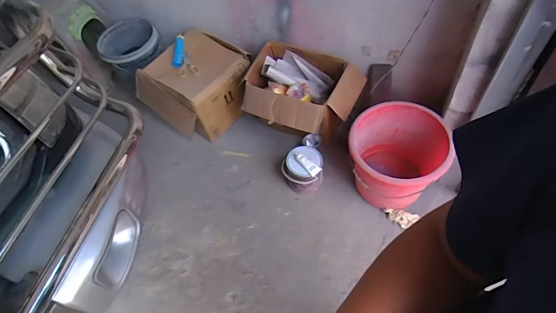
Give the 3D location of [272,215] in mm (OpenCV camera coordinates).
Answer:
(-27, 269, 1562)

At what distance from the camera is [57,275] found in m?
0.654

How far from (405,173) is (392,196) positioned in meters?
0.389

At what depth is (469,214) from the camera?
30.7cm

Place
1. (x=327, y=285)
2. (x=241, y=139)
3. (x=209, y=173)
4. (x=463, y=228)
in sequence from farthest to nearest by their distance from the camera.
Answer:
(x=241, y=139), (x=209, y=173), (x=327, y=285), (x=463, y=228)

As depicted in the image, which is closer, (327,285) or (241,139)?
(327,285)

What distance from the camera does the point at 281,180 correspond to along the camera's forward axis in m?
1.660

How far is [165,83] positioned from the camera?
167.3cm

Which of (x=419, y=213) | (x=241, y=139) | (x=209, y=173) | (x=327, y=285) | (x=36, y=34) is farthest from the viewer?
(x=241, y=139)

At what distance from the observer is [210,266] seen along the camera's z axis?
1442 millimetres

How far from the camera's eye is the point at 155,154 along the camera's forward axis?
2.129m

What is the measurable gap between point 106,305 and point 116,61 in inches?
57.04

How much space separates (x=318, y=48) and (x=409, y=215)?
94.7 cm

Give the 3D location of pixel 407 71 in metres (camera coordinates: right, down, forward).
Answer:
(0.573, -0.377, 1.506)

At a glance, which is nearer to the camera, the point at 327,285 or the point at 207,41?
the point at 327,285

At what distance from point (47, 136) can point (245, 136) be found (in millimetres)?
1197

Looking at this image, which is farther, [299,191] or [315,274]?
[299,191]

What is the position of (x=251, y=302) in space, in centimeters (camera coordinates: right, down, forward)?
(-10.3, 57.0, 133.2)

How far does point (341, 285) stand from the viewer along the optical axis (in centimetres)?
134.4

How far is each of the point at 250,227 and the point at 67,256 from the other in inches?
35.57

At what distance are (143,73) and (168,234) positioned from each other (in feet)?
2.670

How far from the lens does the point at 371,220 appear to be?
58.39 inches

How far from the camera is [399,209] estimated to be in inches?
58.32
